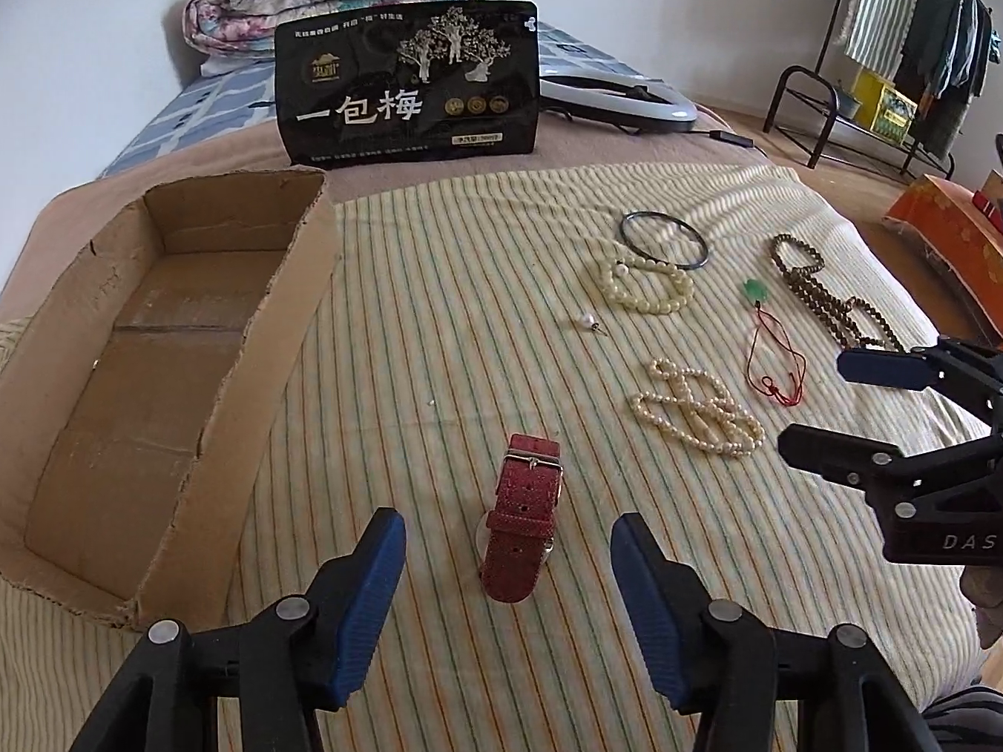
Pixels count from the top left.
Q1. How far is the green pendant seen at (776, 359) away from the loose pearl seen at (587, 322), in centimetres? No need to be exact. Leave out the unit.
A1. 13

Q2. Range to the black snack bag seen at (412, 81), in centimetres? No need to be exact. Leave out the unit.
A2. 33

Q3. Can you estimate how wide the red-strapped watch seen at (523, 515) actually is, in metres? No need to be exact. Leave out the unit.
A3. 0.02

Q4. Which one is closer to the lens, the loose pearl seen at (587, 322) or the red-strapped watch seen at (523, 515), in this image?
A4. red-strapped watch

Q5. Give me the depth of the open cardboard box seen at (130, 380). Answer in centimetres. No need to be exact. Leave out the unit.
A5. 21

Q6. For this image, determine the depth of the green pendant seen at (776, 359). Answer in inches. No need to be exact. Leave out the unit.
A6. 10

